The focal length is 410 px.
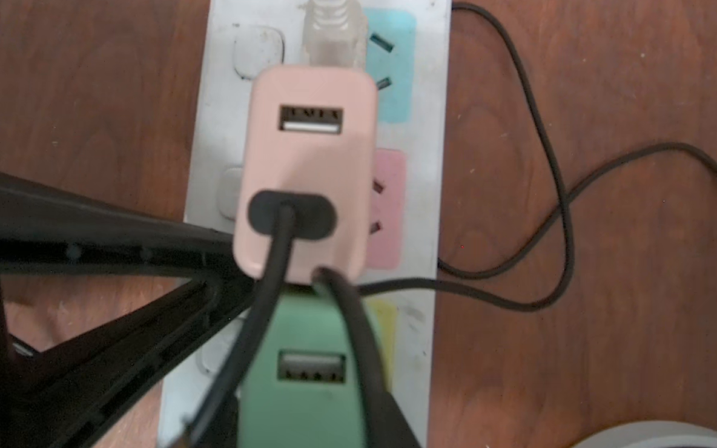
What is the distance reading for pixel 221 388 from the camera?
0.230ft

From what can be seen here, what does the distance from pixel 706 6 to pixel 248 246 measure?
0.208 metres

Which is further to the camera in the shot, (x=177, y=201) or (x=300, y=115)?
(x=177, y=201)

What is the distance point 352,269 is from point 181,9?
0.434ft

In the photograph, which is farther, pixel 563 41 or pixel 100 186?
pixel 563 41

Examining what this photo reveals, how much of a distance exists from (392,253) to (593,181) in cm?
9.3

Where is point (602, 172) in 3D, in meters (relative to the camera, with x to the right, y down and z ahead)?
(0.091, -0.019, 0.165)

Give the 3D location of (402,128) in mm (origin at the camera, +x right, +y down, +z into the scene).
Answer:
(13, -28, 125)

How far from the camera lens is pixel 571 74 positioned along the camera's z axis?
0.546ft

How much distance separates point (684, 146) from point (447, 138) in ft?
0.300

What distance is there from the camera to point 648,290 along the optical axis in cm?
16.6

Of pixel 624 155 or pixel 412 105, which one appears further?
pixel 624 155

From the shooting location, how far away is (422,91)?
4.99 inches

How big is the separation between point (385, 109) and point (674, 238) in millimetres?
124

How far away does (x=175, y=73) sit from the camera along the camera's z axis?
0.483ft

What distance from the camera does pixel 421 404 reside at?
12.4 centimetres

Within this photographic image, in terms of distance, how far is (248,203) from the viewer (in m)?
0.074

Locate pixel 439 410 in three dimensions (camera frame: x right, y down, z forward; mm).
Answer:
(28, 61, 154)

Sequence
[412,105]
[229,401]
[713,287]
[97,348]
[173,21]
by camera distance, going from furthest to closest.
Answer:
[713,287] > [173,21] > [412,105] > [97,348] > [229,401]

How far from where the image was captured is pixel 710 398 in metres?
0.167

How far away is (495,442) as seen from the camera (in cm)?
15.6

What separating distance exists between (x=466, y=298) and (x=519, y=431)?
0.046m

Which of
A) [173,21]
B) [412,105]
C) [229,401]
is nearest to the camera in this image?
[229,401]
